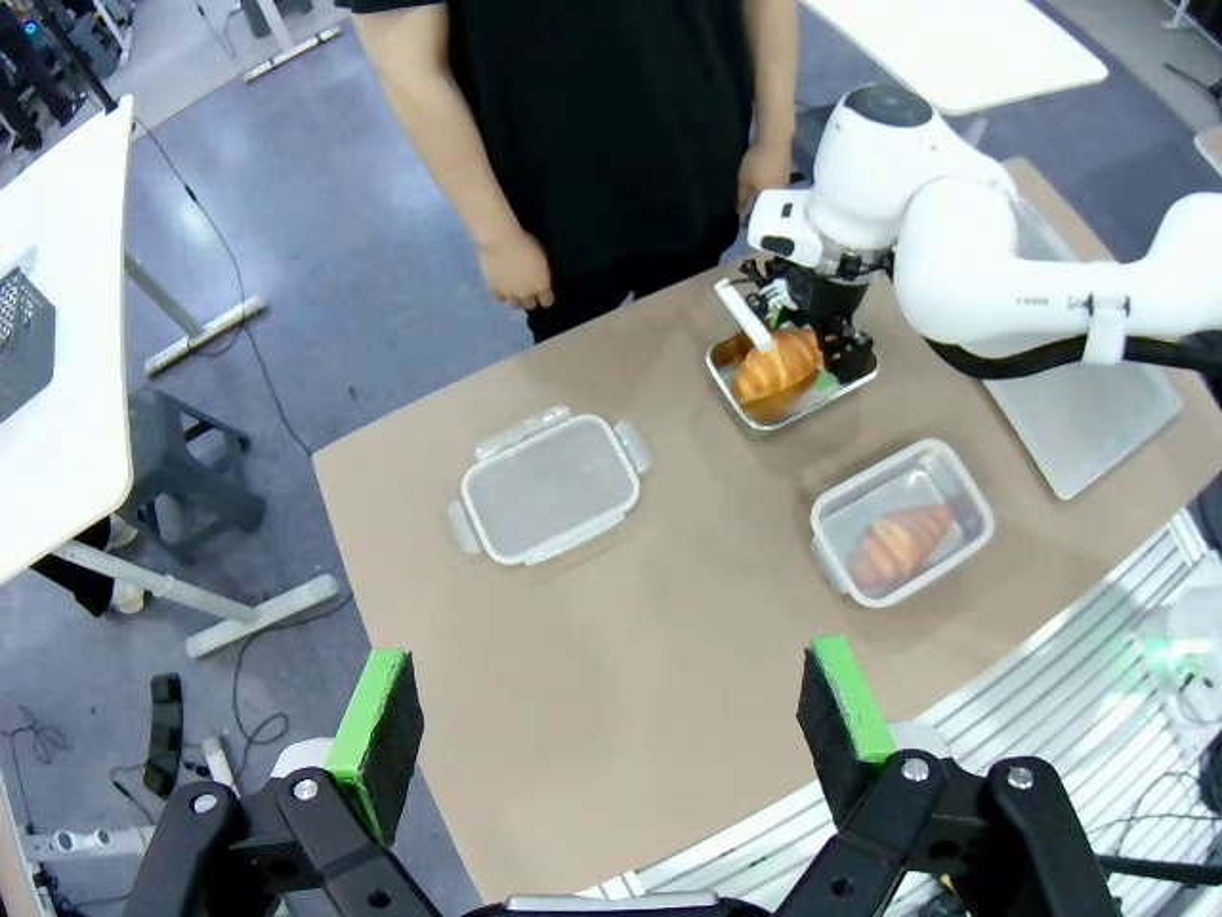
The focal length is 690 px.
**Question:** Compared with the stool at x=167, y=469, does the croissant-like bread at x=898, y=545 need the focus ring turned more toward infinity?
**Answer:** no

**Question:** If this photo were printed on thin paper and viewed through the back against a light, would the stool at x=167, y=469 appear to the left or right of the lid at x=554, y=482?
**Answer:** right

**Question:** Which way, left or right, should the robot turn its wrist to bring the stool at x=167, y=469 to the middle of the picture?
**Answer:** left

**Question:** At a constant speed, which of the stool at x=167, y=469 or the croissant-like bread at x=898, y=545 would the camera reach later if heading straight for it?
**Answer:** the stool

